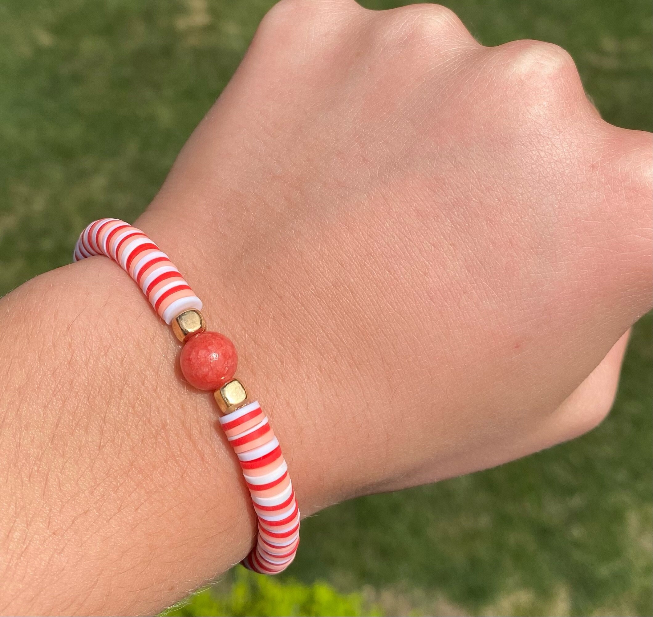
please estimate depth for the beaded bracelet at (214, 375)
[cm]
Roughly 13.0 centimeters.
Estimate the camera's range to point (559, 226). [cm]
Estimated at 13.8 centimeters.
Give the depth of the gold cube bead at (231, 396) relative to the camera. [cm]
13.2 centimeters from the camera.
How far away does point (189, 512) sit from the point where this was shot? [cm]
Maybe 13.3 centimeters.
Can you tell if point (428, 97) is more than 6 centimeters away from the camera? Yes or no?
yes
Taking 5.8 centimeters as the threshold, is point (136, 255) beyond it from the camera? Yes or no?
yes
